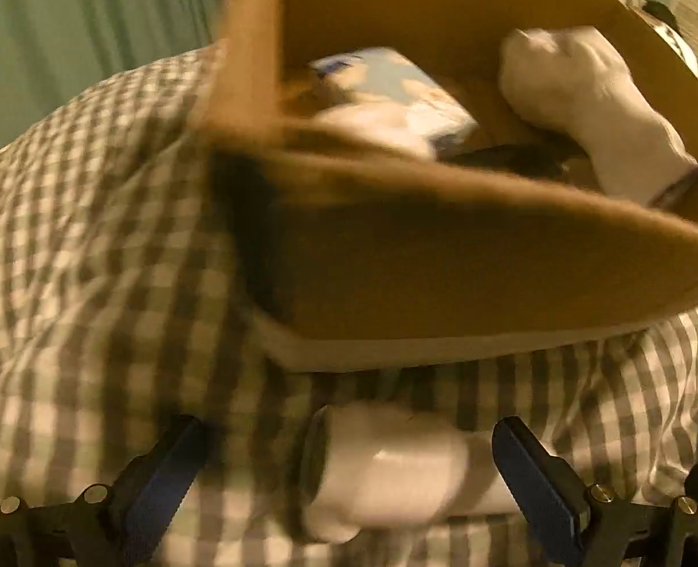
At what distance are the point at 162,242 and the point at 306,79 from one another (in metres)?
0.130

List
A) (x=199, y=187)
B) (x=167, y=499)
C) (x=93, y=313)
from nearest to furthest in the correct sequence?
(x=167, y=499) → (x=93, y=313) → (x=199, y=187)

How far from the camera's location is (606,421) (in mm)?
124

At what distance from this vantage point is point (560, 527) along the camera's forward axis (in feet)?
0.186

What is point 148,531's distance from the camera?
59 millimetres

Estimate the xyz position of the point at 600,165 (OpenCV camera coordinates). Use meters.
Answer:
(0.127, -0.064, 0.140)

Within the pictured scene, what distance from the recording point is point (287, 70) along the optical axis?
18.9cm

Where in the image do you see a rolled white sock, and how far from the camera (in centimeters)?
(385,472), 9.0 centimeters

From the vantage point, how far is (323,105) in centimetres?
17.0

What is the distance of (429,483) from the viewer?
0.093 meters

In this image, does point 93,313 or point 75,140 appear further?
point 75,140

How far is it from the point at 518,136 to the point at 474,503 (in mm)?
194

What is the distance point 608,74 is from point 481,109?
0.288 feet

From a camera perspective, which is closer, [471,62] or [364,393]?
[364,393]

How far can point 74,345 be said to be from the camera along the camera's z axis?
0.306 ft

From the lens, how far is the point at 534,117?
17.3cm

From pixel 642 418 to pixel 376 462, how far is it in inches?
5.49

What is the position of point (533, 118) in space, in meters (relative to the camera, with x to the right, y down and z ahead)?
(0.109, -0.101, 0.174)
